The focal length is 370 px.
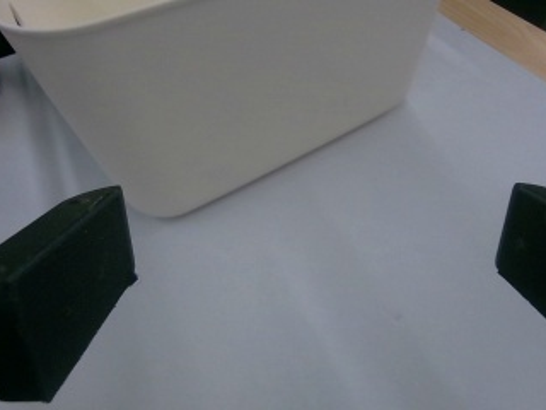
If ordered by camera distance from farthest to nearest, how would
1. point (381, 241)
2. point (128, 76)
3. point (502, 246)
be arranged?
point (381, 241) → point (128, 76) → point (502, 246)

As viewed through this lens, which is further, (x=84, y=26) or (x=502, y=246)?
(x=84, y=26)

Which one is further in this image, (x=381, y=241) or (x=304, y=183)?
(x=304, y=183)

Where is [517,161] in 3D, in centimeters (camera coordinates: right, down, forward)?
(18.6, -3.3, 27.3)

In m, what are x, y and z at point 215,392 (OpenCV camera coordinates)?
(-0.030, 0.100, 0.199)

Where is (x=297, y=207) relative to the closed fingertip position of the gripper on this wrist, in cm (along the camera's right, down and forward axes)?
(0.4, -0.5, 15.0)

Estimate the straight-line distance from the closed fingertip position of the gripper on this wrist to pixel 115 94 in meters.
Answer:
0.112

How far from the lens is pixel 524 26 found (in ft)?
1.326

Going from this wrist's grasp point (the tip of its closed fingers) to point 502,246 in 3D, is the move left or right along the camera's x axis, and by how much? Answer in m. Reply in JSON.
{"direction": "right", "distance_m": 0.042}

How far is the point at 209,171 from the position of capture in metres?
0.235

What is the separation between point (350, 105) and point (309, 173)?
57 millimetres

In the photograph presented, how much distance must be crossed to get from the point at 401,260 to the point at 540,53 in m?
0.308

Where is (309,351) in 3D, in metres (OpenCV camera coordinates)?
(0.021, 0.082, 0.208)

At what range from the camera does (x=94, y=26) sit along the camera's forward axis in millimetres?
137

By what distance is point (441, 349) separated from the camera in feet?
0.664

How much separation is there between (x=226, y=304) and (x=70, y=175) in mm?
168

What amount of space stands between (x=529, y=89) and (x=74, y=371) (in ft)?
1.334

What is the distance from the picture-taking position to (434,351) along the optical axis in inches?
7.95

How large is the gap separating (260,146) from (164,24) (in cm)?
10.6

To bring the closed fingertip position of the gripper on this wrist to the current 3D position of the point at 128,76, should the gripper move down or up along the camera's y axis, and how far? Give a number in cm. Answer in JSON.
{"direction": "up", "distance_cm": 6.1}

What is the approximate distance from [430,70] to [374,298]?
0.233 m

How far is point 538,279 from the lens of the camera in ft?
0.252

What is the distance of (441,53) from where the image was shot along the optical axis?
1.158 ft

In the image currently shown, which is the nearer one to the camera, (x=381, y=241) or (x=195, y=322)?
(x=195, y=322)

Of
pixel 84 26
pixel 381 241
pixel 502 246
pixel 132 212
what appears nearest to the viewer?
pixel 502 246

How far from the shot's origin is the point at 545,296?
76 millimetres

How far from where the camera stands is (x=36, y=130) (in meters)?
0.324
